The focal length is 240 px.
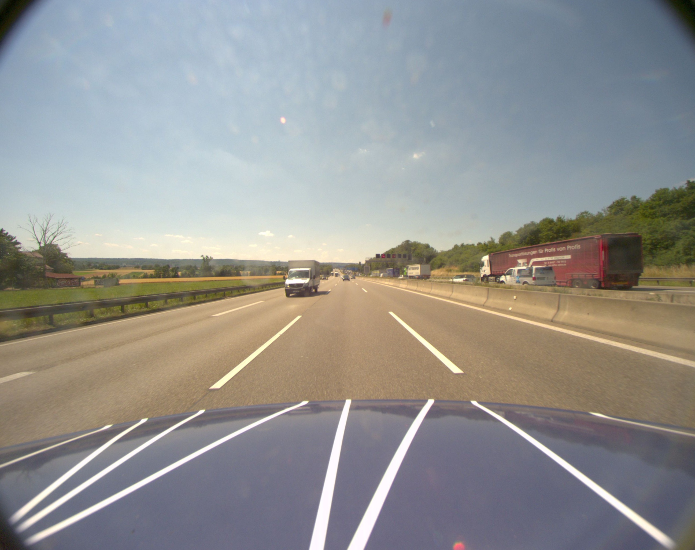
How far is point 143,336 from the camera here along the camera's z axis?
7.48 meters

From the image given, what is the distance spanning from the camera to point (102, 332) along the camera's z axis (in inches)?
330

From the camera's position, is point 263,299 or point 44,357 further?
point 263,299

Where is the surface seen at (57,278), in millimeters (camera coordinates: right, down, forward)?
(-62634, 268, 52452)

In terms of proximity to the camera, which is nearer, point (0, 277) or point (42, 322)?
point (42, 322)

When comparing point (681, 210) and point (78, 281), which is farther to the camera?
point (78, 281)

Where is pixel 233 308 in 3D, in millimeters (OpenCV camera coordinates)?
(-6430, 1723, 13613)

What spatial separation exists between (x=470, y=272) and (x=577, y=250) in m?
40.8

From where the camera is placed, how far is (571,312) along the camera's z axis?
647 cm

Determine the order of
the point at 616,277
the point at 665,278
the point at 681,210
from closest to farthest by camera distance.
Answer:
the point at 616,277 → the point at 665,278 → the point at 681,210

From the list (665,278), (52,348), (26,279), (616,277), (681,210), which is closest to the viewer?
(52,348)

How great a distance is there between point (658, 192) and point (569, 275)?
92.3 ft

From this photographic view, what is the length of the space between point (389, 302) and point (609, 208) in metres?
60.5

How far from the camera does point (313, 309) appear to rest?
12.1 metres

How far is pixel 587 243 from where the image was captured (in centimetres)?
1877

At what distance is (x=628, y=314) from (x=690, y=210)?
41858 mm

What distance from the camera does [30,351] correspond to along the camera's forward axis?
20.7 feet

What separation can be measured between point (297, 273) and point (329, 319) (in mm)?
12444

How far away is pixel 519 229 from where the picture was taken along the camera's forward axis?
60783 mm

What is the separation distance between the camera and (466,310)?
1026 centimetres

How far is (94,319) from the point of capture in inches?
389

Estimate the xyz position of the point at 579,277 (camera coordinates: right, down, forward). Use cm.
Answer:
(1838, -4, 1942)

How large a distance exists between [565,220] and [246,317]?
6465 cm
